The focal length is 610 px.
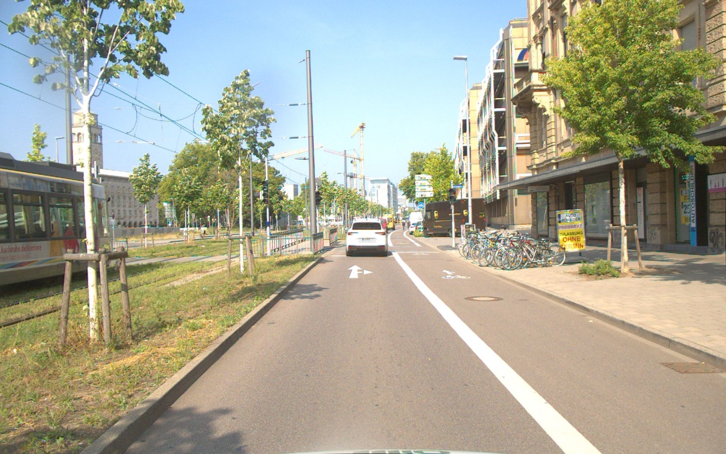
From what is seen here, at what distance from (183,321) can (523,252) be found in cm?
1210

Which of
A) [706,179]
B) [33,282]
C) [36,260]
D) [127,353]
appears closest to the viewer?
[127,353]

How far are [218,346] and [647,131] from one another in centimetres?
1240

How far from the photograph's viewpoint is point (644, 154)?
52.2ft

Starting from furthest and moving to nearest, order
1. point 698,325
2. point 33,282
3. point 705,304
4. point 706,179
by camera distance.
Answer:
point 706,179, point 33,282, point 705,304, point 698,325

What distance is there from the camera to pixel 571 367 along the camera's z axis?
6.52 m

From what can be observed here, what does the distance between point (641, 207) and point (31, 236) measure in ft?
71.9

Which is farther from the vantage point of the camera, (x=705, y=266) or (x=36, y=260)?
(x=36, y=260)

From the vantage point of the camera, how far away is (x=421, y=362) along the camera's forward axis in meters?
6.67

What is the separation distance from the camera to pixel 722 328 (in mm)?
7854

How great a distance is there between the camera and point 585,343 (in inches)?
308

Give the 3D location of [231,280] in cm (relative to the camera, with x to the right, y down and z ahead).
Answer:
(-358, 141, 1588)

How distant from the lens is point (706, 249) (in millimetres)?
19789

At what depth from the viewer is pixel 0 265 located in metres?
14.5

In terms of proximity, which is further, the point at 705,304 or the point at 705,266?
the point at 705,266

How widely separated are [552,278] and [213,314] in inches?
345

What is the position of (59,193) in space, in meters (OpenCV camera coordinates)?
(-8.94, -0.82, 17.63)

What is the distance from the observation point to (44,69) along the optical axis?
678cm

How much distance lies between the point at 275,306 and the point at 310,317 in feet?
4.59

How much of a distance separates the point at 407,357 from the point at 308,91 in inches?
1001

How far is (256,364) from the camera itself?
657cm

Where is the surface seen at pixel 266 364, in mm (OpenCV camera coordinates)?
(-1106, 1454, 6599)

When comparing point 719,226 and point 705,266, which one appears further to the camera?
point 719,226
